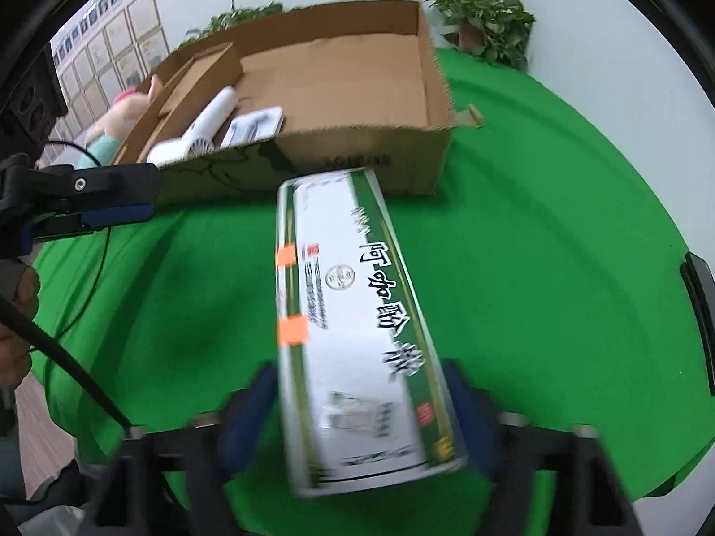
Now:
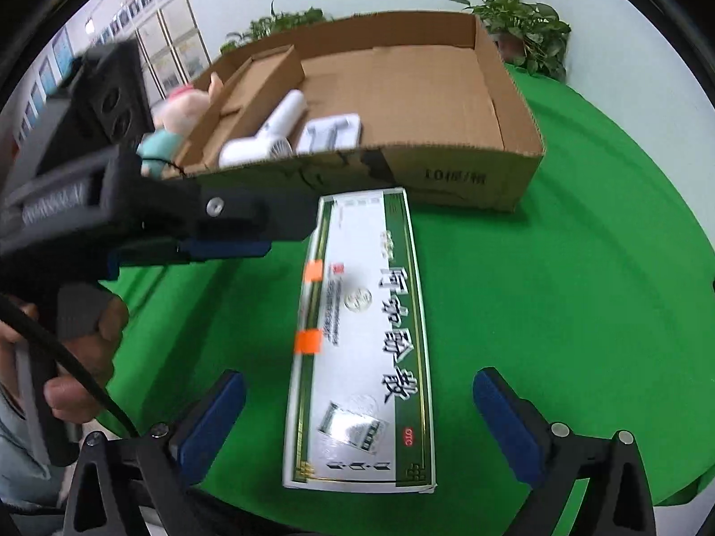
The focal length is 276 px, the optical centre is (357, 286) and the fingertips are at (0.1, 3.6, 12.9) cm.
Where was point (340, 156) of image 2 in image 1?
[238, 150]
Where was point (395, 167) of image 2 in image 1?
[292, 157]
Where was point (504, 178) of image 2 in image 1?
[411, 158]
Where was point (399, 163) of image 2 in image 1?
[296, 152]
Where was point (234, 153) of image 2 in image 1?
[157, 155]
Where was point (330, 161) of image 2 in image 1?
[229, 157]
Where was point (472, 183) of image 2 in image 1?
[378, 167]
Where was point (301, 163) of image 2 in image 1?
[209, 161]
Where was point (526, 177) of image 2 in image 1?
[436, 155]
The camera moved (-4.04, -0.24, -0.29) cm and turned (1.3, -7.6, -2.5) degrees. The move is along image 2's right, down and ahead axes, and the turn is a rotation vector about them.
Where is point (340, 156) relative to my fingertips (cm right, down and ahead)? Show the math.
Same point in image 1: (238, 150)
Lens distortion: too large to triangulate
Depth by eye ≈ 19.3 cm
Right of the camera ≈ -1.3 cm
Down from the camera ≈ -10.0 cm
From the fingertips = (right, down, depth) - fingertips = (-1.3, -10.0, 19.3) - (0.1, 3.6, 12.9) = (-1.4, -13.6, 6.4) cm
Is that point where the fingertips would close? no
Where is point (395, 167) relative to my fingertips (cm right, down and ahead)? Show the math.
Same point in image 1: (292, 157)
Lens distortion: too large to triangulate
Depth by eye ≈ 19.4 cm
Right of the camera ≈ 2.9 cm
Down from the camera ≈ -9.0 cm
From the fingertips = (right, down, depth) - fingertips = (2.9, -9.0, 19.4) - (0.1, 3.6, 12.9) = (2.8, -12.6, 6.5) cm
Is that point where the fingertips would close? no
